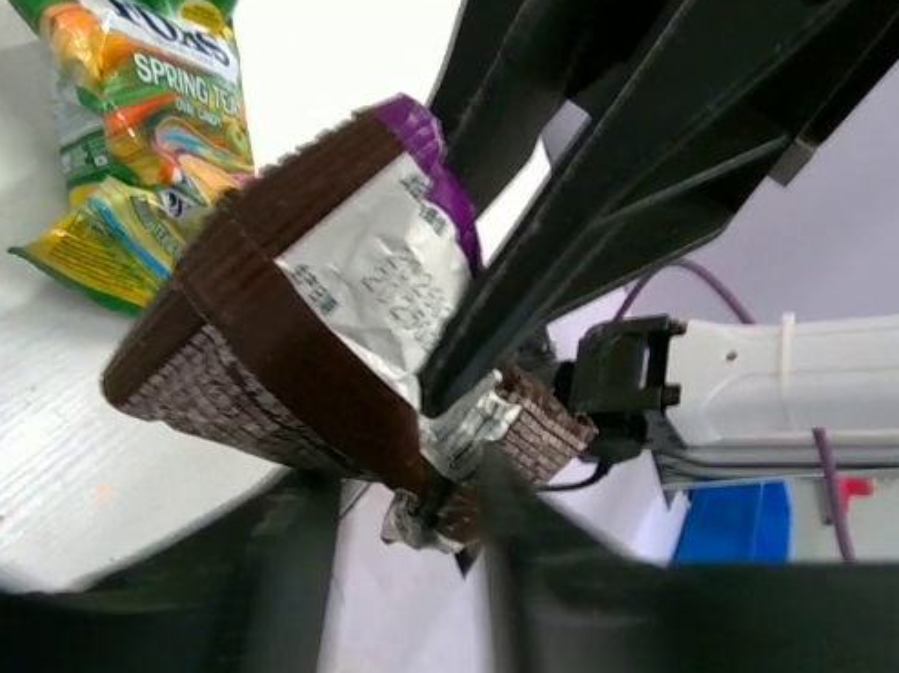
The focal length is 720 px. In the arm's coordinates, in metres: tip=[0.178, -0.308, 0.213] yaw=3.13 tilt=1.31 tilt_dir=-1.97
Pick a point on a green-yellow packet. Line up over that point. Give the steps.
Green-yellow packet: at (139, 113)
Spot straight below the gripper: (408, 454)
Gap right in the picture ≈ 0.007 m (measured parallel to the ground, though from here the point appears left of the landing spot)
Gap up in the picture ≈ 0.132 m
Picture right, in the arm's axes = (cos(yaw), sin(yaw)) = (cos(3.13), sin(3.13)) = (-1.000, 0.012)
Picture up, in the arm's axes = (-sin(yaw), cos(yaw)) = (-0.012, -1.000)
Move = gap right × picture right + gap up × picture up = 0.007 × (-1.000, 0.012) + 0.132 × (-0.012, -1.000) = (-0.009, -0.132) m
Target = tip + move = (0.178, -0.308) + (-0.009, -0.132) = (0.169, -0.440) m
Length of the move = √((-0.009)² + (-0.132)²) = 0.132 m
Lined up before moving (within 0.02 m)? 0.132 ≥ 0.02, so no
